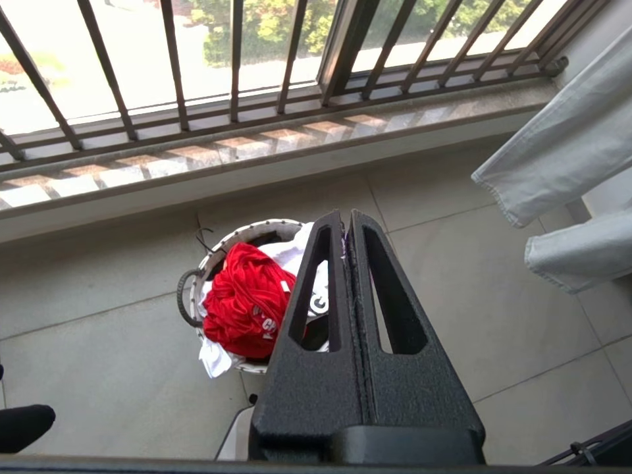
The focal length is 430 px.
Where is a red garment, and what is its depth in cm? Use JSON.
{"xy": [245, 301], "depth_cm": 91.0}
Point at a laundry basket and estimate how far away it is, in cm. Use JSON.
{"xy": [284, 226], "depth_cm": 108.5}
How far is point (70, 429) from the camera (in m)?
1.169
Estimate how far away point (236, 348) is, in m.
0.934
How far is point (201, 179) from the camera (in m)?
1.231
